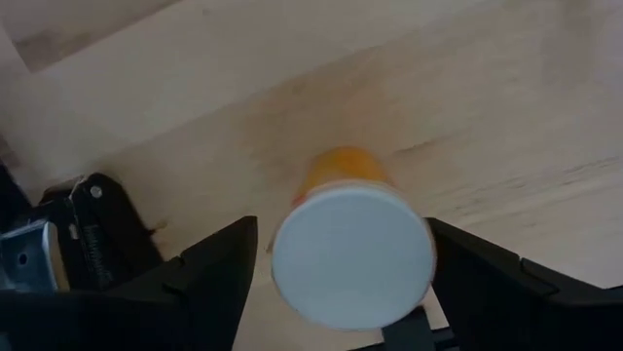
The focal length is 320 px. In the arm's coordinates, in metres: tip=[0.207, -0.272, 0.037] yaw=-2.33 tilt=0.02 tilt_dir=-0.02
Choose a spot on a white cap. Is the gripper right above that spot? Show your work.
White cap: at (353, 252)
Spot straight below the gripper: (343, 233)
Gap right in the image ≈ 0.000 m
Gap up in the image ≈ 0.011 m, ignoring height (the point only appears below the landing spot because of the viewpoint)
Image right, in the arm's axes = (cos(yaw), sin(yaw)) = (cos(-2.33), sin(-2.33)) = (-0.688, -0.725)
Image up, in the arm's axes = (-sin(yaw), cos(yaw)) = (0.725, -0.688)
Move = gap right * image right + gap up * image up = 0.000 * (-0.688, -0.725) + 0.011 * (0.725, -0.688) = (0.008, -0.008) m
Goal = tip + move = (0.207, -0.272) + (0.008, -0.008) = (0.215, -0.280) m
Length of the move = sqrt(0.008^2 + (-0.008)^2) = 0.011 m
Lined up (within 0.02 m)? 0.011 < 0.02, so yes
